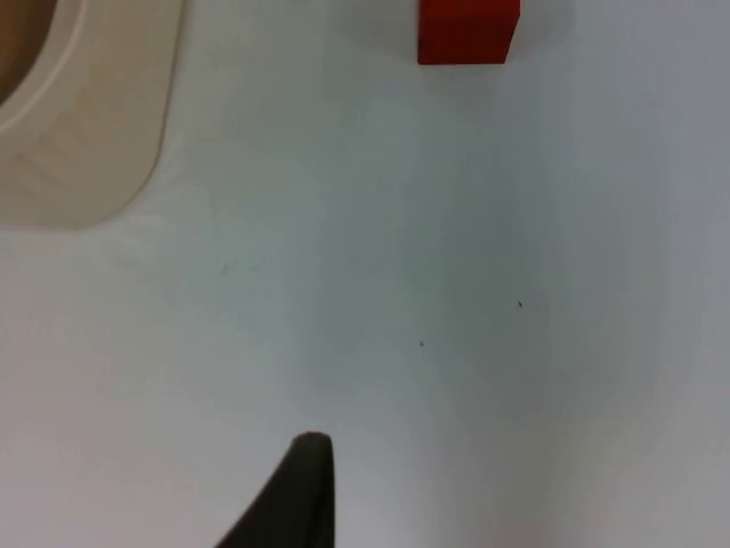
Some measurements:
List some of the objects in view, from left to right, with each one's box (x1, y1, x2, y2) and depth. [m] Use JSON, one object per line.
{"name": "beige bowl", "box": [0, 0, 182, 227], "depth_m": 0.305}
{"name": "red block", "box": [419, 0, 520, 65], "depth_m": 0.363}

